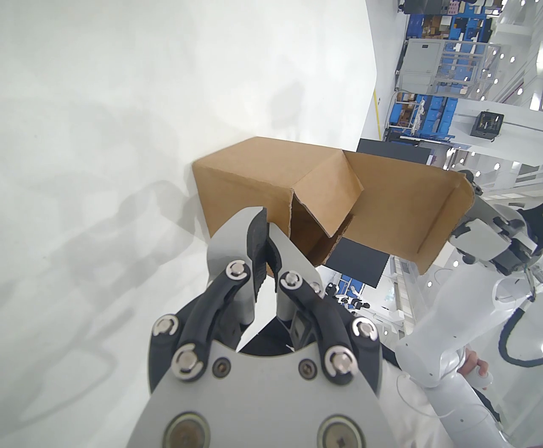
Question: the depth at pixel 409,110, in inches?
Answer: about 231.2 inches

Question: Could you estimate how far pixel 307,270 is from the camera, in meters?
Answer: about 0.090 meters

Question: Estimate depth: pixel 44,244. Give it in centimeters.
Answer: about 8.9 centimeters

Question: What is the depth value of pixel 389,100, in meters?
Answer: about 4.848 meters

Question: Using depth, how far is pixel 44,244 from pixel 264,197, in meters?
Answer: about 0.113 meters

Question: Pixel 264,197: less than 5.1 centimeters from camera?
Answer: no

